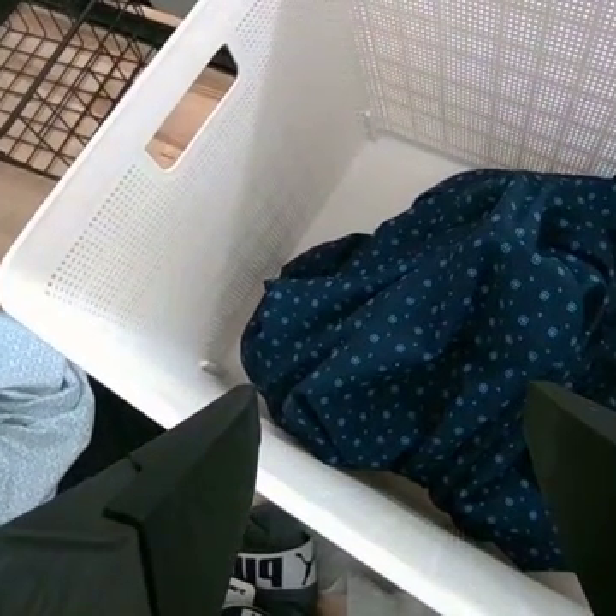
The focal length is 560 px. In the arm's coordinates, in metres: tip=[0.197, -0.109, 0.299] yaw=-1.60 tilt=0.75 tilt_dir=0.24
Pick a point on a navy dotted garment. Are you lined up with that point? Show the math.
Navy dotted garment: pixel (493, 325)
Spot straight below the gripper: (464, 479)
Gap right in the picture ≈ 0.023 m
Gap up in the picture ≈ 0.074 m
Picture right, in the arm's axes = (cos(yaw), sin(yaw)) = (cos(-1.60), sin(-1.60)) = (-0.029, -1.000)
Picture up, in the arm's axes = (-sin(yaw), cos(yaw)) = (1.000, -0.029)
Move = gap right × picture right + gap up × picture up = 0.023 × (-0.029, -1.000) + 0.074 × (1.000, -0.029) = (0.073, -0.025) m
Goal = tip + move = (0.197, -0.109) + (0.073, -0.025) = (0.270, -0.134) m
Length of the move = √(0.073² + (-0.025)²) = 0.077 m
Lined up (within 0.02 m)? 0.077 ≥ 0.02, so no
